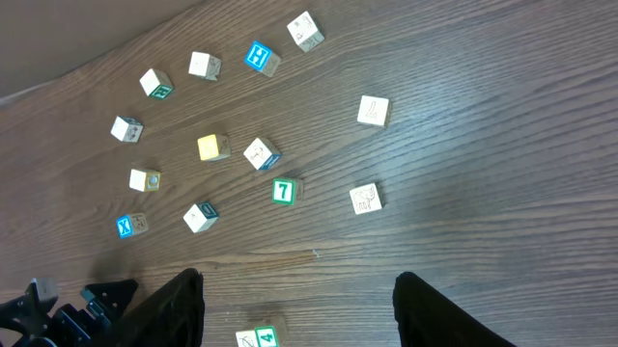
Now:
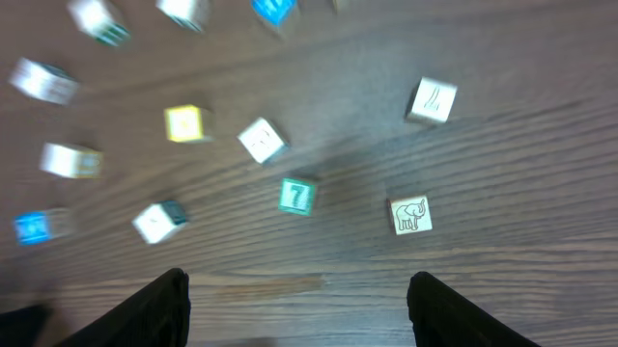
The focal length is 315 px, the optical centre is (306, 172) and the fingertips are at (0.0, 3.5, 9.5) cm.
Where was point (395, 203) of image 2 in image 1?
[352, 190]
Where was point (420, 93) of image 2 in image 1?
[361, 107]
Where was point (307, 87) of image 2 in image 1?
[290, 110]
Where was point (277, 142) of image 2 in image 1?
[268, 153]
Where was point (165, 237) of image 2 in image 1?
[203, 229]
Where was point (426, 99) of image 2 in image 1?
[366, 111]
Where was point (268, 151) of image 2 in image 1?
[263, 161]
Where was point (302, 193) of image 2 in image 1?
[287, 188]
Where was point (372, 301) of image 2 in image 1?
[351, 269]
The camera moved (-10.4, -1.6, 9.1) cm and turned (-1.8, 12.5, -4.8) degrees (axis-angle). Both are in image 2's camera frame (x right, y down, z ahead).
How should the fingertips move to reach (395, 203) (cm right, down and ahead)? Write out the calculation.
Same point in image 1: (352, 190)
Lens distortion: small
Corrected for the turn = (352, 190) rotated by (1.8, -12.5, 4.8) degrees = (282, 181)
Parallax in x = 282 - 395 = -113 px
Pixels from centre = 282 - 306 = -24 px
Depth = (focal length · move right - pixels from centre · move ahead) / parallax = (315 · (-10.4) - (-24) · 9.1) / (-113) = (-3276 - (-218.4)) / (-113) = -3057.6 / (-113) = 27.1 cm
Right of the camera = (x - centre x) · depth / focal length = (395 - 306) · 27.1 / 315 = 7.7 cm
Down from the camera = (y - centre y) · depth / focal length = (203 - 172) · 27.1 / 315 = 2.7 cm
From the fingertips = (right, down, depth) - fingertips = (7.7, 2.7, 27.1) - (0.0, 3.5, 9.5) = (7.7, -0.8, 17.6) cm
Between the fingers? no
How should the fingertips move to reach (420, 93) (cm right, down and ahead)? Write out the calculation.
Same point in image 1: (361, 107)
Lens distortion: small
Corrected for the turn = (361, 107) rotated by (1.8, -12.5, 4.8) degrees = (298, 100)
Parallax in x = 298 - 420 = -122 px
Pixels from centre = 298 - 306 = -8 px
Depth = (focal length · move right - pixels from centre · move ahead) / parallax = (315 · (-10.4) - (-8) · 9.1) / (-122) = (-3276 - (-72.8)) / (-122) = -3203.2 / (-122) = 26.3 cm
Right of the camera = (x - centre x) · depth / focal length = (420 - 306) · 26.3 / 315 = 9.5 cm
Down from the camera = (y - centre y) · depth / focal length = (93 - 172) · 26.3 / 315 = -6.6 cm
From the fingertips = (right, down, depth) - fingertips = (9.5, -6.6, 26.3) - (0.0, 3.5, 9.5) = (9.5, -10.1, 16.8) cm
Between the fingers? no
